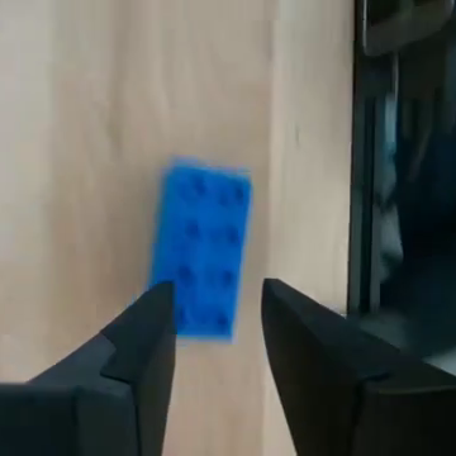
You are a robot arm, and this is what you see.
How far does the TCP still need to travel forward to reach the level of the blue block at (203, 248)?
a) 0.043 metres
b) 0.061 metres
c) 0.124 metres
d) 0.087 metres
a
